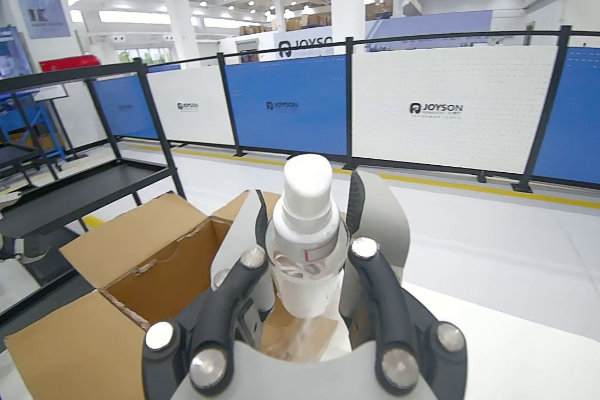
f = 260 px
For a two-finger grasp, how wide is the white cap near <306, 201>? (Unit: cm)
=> about 1.6 cm
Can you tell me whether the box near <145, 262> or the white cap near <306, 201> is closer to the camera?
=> the white cap
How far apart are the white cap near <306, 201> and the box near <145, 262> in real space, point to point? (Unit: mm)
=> about 465 mm
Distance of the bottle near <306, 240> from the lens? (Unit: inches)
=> about 3.7 in
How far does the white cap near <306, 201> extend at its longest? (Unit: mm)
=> about 24 mm
